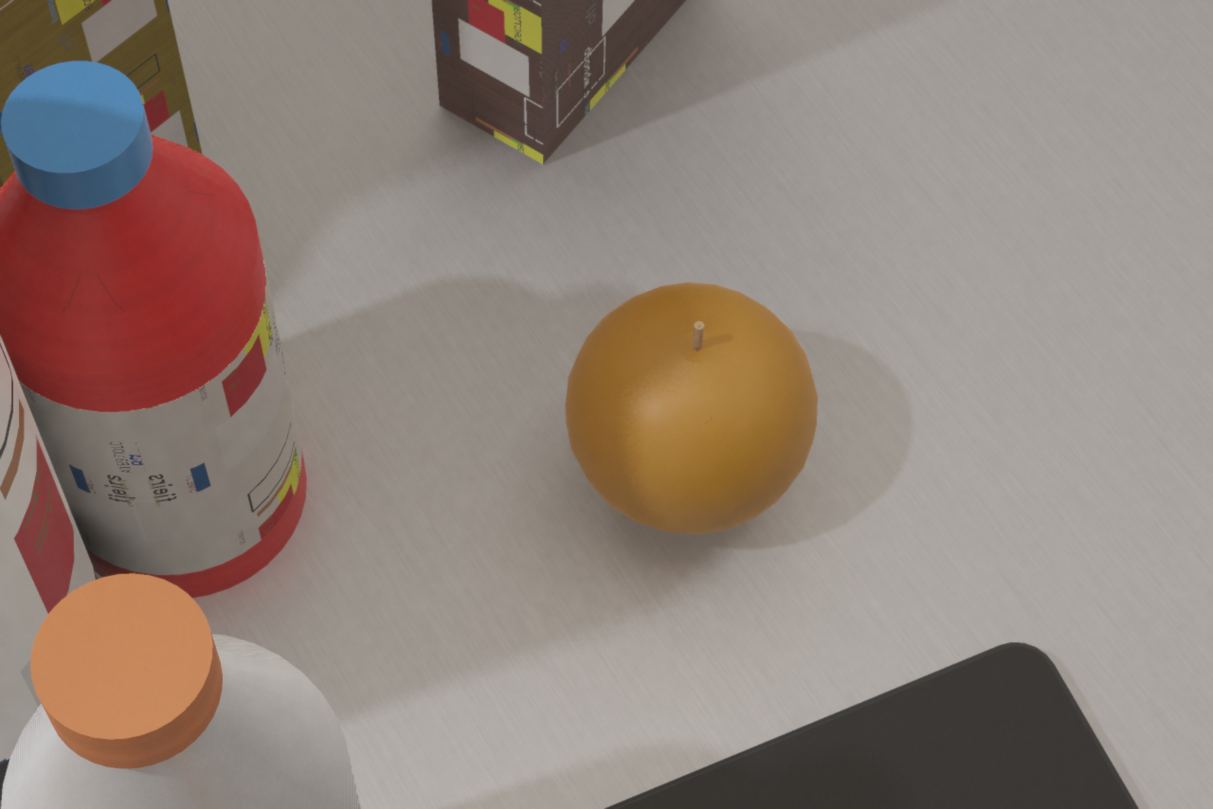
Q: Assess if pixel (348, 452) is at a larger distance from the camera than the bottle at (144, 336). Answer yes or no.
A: yes
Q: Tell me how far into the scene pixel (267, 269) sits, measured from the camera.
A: Estimated at 66.3 cm.
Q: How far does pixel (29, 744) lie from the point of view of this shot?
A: 41.7 cm, roughly.
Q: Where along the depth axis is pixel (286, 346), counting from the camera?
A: Depth: 65.0 cm.
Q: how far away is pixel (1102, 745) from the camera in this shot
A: It's roughly 59.2 cm from the lens.
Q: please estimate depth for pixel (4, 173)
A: Pixel (4, 173) sits about 60.7 cm away.
